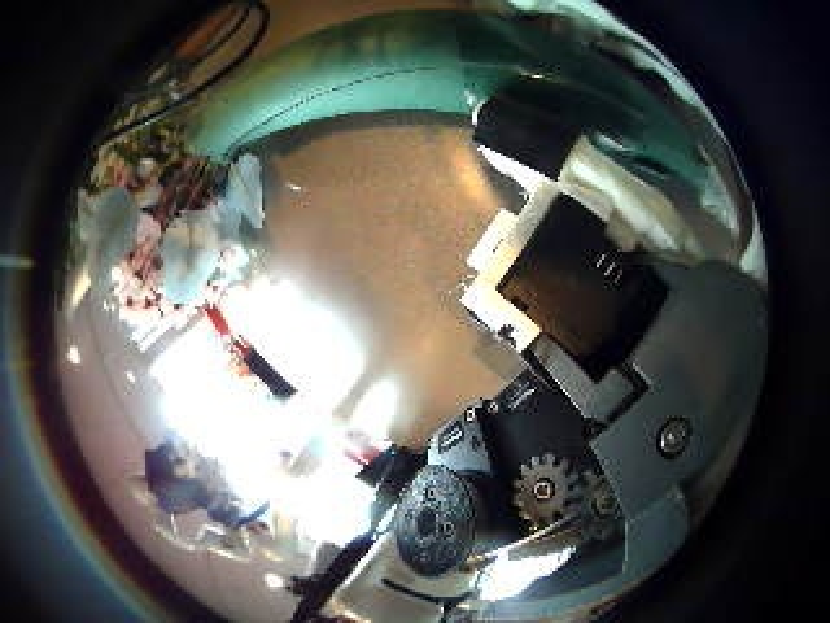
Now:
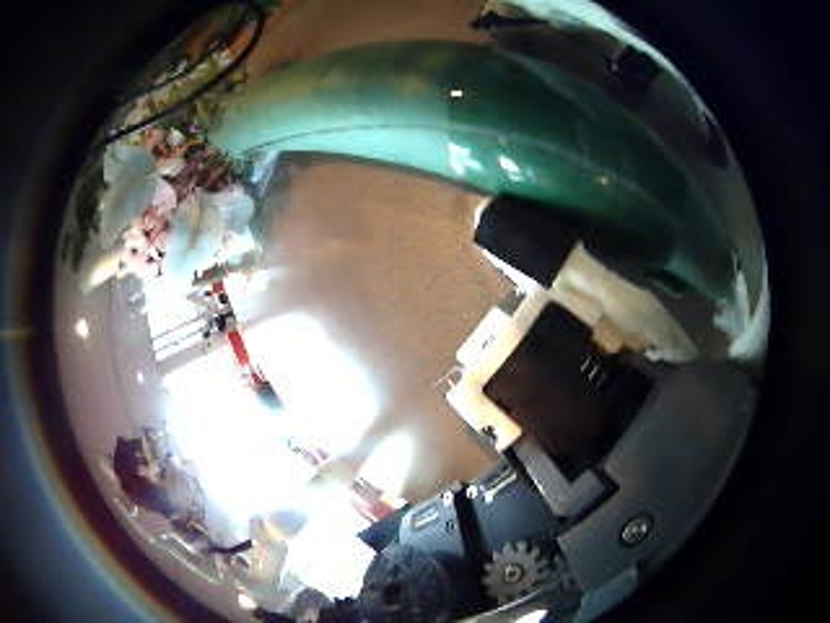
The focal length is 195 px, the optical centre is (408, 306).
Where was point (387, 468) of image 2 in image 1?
[370, 414]
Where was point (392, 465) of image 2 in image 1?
[373, 412]
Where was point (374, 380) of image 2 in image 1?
[355, 363]
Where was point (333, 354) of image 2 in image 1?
[325, 346]
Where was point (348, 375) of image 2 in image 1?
[337, 359]
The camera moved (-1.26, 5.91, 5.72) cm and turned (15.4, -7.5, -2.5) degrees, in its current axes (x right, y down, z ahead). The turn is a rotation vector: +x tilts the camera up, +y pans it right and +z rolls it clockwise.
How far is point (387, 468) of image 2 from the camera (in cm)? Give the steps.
Match in image 1: (370, 414)
Lens distortion: too large to triangulate
Estimated depth ≈ 17.4 cm
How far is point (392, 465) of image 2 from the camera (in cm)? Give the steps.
Match in image 1: (373, 412)
Lens distortion: too large to triangulate
Estimated depth ≈ 16.3 cm
